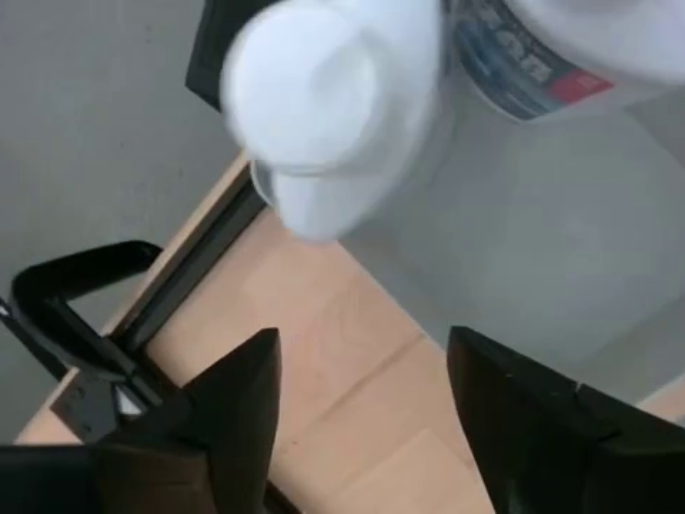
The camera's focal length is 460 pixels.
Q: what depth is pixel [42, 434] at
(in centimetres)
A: Looking through the camera, pixel [42, 434] is about 34.6 centimetres away.
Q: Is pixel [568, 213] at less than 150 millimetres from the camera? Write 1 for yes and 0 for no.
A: 0
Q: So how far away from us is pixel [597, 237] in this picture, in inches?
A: Looking through the camera, pixel [597, 237] is about 9.1 inches away.
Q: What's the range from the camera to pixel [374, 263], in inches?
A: In this image, the depth of pixel [374, 263] is roughly 9.0 inches.
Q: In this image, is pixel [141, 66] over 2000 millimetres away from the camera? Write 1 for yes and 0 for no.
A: 0
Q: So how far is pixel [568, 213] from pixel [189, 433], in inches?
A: The real-world distance between pixel [568, 213] and pixel [189, 433] is approximately 8.7 inches.
